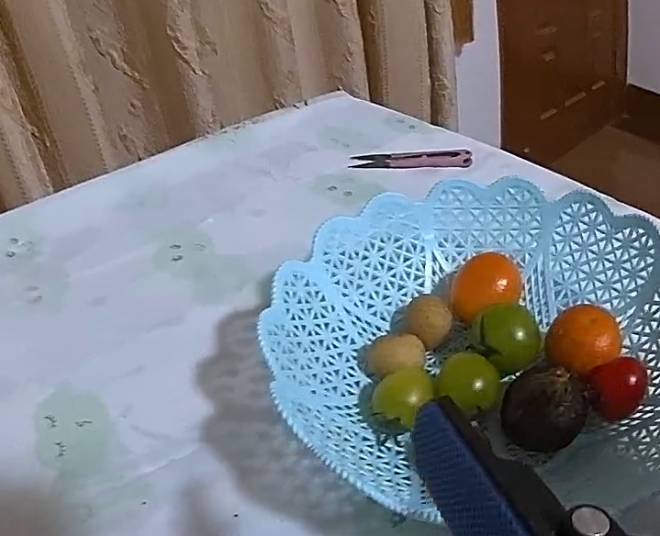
Please give distance of point x=611, y=360 from the light blue lattice basket at x=642, y=244. Give it in cm. Leave out the unit.
7.3

Is it point x=343, y=126 or the table at x=100, y=336 that's farther from the camera?
point x=343, y=126

Do you think the red tomato at x=619, y=386 or the light blue lattice basket at x=642, y=244 is closer to the camera?
red tomato

If I'm looking through this camera, how far away is point x=609, y=226? Give it in cm. Leave out the unit.
28.5

